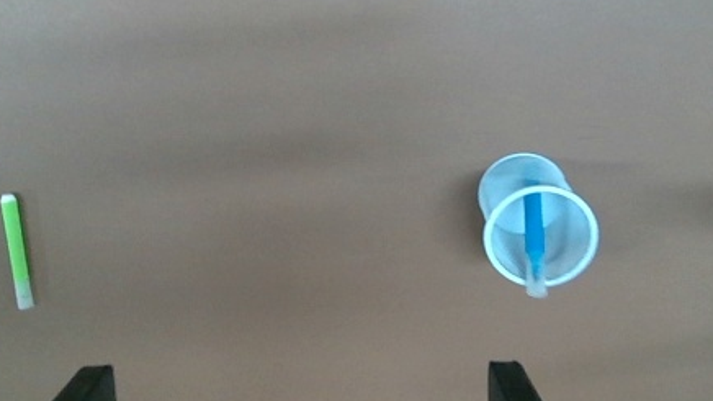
In camera coordinates, the light blue cup at (525, 187) has a depth of 51.9 cm.
From the hand's current position, the light blue cup at (525, 187) is to the right.
